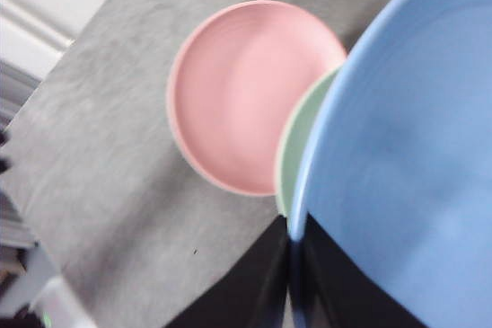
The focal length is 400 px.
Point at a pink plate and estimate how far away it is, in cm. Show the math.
Location: (246, 65)
Edge pixels: (200, 172), (288, 4)
Size in pixels = √((288 - 200)² + (172 - 4)²) = 190 px
True size ≈ 18.8 cm
Distance from the camera = focal length · true size / size in pixels = 400 · 18.8 / 190 = 39.6 cm
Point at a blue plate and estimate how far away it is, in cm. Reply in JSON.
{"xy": [435, 172], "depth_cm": 16.1}
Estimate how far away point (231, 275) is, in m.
0.086
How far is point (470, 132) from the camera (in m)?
0.161
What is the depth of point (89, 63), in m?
0.699
